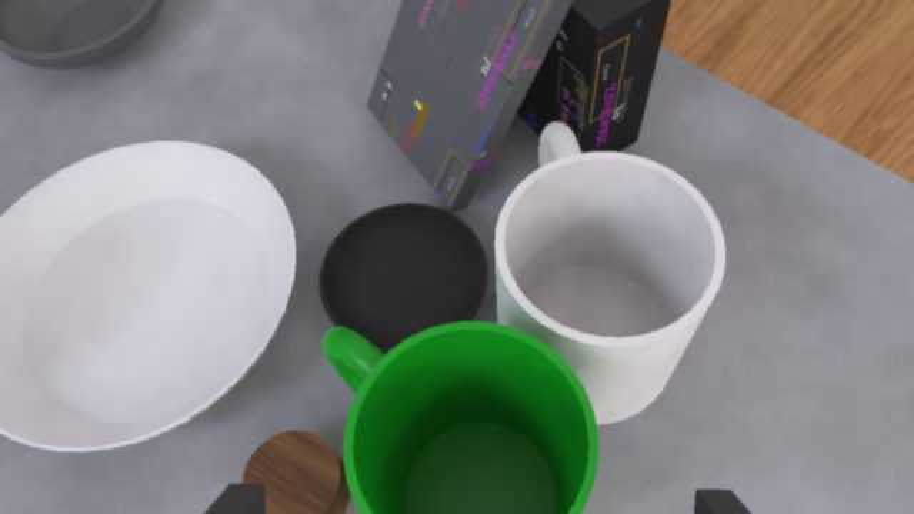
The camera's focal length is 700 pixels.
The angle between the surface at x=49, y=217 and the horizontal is 51°.
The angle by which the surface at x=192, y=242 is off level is 0°.
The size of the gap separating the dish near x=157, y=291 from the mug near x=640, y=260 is 0.08 metres.
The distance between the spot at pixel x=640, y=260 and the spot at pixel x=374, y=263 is 0.12 metres.
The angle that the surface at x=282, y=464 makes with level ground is 0°.
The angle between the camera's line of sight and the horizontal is 60°.
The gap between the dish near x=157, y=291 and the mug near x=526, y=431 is 0.03 metres.
